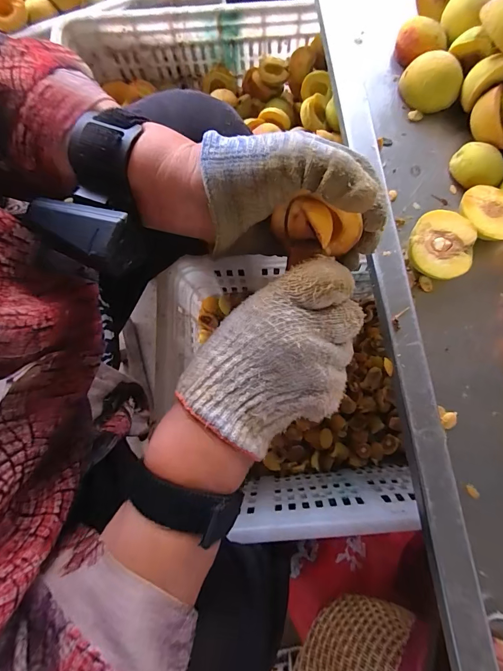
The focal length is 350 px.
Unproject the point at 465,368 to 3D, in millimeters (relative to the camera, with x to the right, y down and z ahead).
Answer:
(202, 31, 317)

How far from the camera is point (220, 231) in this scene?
0.664ft

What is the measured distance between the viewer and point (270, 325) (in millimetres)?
197

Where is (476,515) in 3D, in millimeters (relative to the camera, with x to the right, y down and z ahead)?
(194, 153, 296)

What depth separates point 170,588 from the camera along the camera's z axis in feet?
0.644

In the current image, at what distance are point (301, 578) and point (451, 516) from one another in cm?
39.8

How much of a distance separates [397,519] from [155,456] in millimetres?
333

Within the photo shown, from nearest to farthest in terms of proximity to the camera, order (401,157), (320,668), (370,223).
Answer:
(370,223) < (401,157) < (320,668)

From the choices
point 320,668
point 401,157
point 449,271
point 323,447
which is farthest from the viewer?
point 323,447

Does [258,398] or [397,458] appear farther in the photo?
[397,458]

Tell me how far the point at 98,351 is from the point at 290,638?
2.177 ft

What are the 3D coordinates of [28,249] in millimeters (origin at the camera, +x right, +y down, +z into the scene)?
(-144, -57, 242)

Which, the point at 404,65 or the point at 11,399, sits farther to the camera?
the point at 404,65

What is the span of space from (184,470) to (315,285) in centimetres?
12.5

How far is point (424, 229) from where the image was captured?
0.310 m

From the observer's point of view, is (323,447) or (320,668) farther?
(323,447)

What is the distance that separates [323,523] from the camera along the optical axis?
16.52 inches

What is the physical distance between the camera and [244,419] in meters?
0.206

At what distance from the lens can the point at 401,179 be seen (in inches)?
14.15

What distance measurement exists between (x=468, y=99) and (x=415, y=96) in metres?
0.055

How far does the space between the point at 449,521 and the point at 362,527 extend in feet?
0.595

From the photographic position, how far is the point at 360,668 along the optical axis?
1.237ft

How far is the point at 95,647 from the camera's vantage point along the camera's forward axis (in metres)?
0.186
